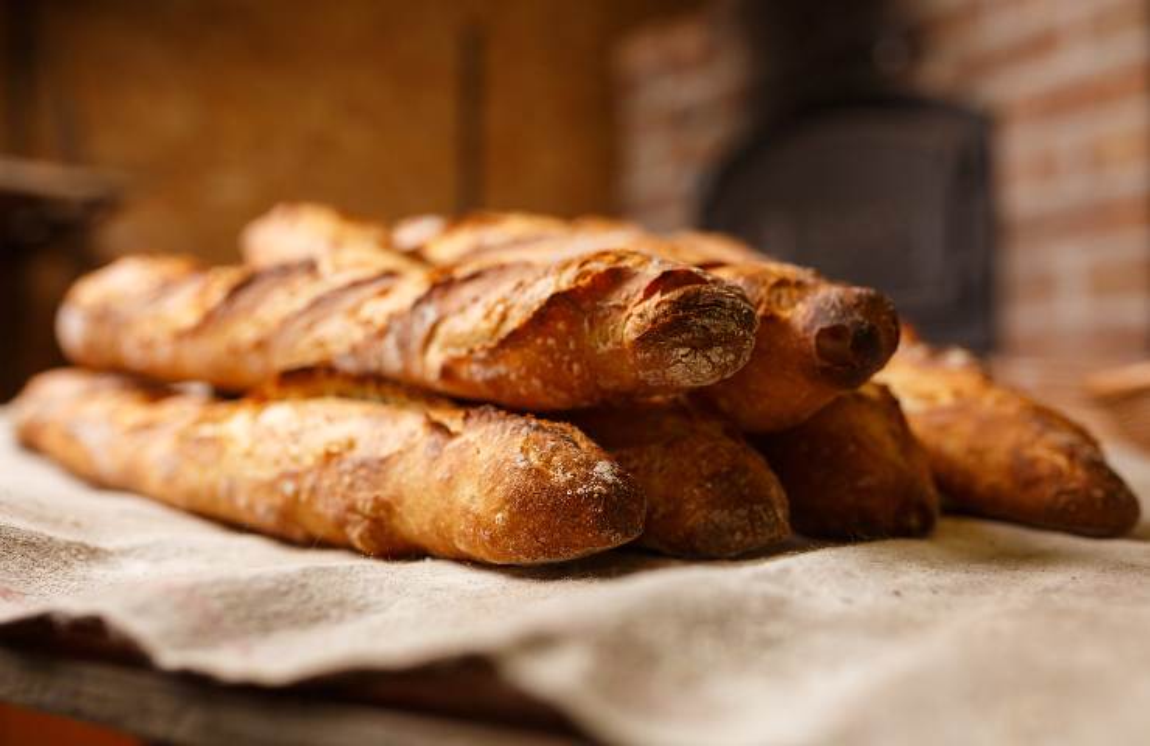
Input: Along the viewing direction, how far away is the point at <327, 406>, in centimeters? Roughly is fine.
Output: It's roughly 83 cm from the lens.
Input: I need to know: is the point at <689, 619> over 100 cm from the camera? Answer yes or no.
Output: No.
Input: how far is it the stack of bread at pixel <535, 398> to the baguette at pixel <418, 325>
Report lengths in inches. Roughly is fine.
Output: It's about 3 in.
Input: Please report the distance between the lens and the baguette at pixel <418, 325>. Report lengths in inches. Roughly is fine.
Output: 31 in.
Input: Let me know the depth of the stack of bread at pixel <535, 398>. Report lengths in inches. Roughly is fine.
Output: It's about 29 in away.
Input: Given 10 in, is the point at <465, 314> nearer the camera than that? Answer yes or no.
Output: No.
